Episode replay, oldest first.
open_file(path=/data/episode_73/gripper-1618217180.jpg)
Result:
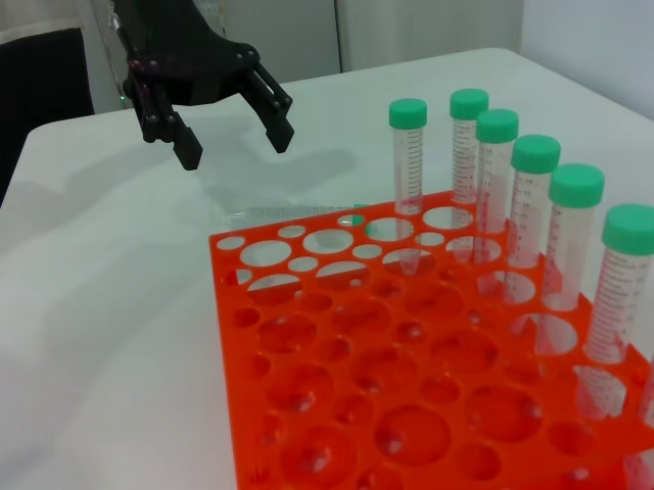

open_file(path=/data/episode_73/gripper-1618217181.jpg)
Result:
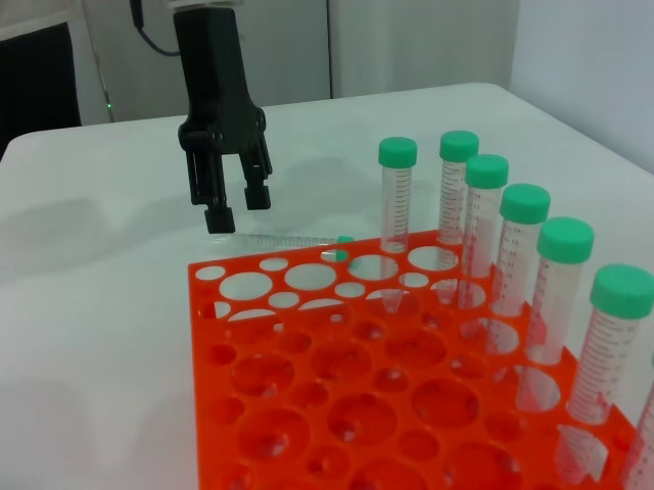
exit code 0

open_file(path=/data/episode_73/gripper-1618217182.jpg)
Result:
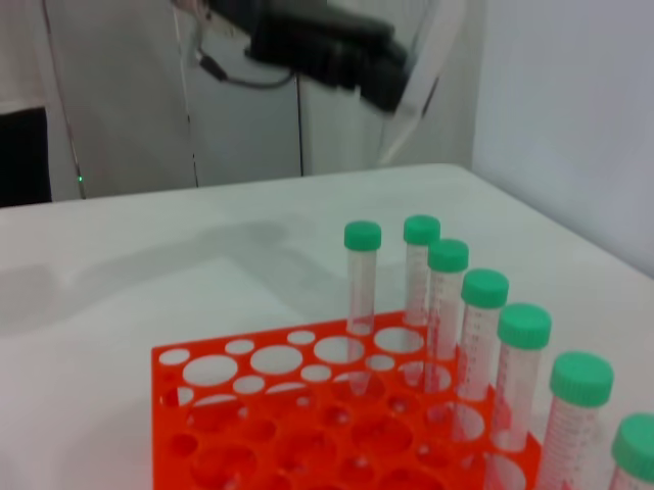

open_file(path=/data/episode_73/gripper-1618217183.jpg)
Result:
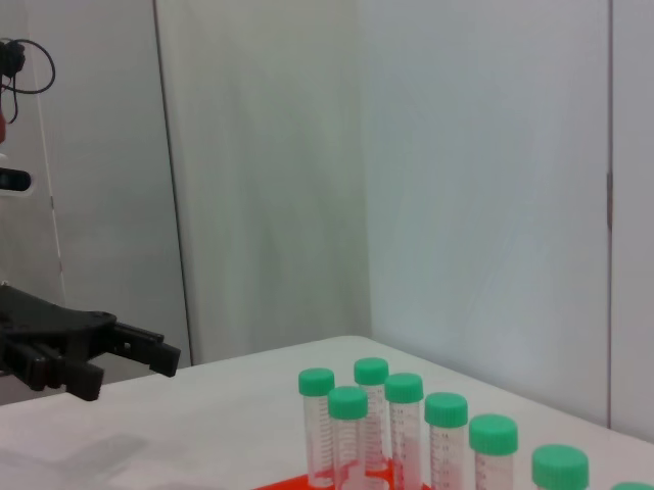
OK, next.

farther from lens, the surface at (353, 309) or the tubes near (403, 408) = The surface at (353, 309)
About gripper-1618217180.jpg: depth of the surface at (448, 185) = 20.6 inches
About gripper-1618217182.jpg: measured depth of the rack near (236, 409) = 13.2 inches
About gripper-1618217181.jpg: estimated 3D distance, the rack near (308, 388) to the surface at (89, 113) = 72.9 inches
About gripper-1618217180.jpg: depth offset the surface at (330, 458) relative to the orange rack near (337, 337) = -2.0 inches
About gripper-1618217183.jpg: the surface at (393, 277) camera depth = 32.3 inches
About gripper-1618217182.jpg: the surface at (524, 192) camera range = 29.1 inches
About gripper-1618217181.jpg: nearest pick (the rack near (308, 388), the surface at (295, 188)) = The rack near (308, 388)
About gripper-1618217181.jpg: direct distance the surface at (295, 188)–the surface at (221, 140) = 6.3 inches
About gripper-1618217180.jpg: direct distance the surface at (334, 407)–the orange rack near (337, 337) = 1.7 inches
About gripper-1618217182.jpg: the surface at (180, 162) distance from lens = 76.5 inches
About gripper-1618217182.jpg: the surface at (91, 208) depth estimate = 27.7 inches
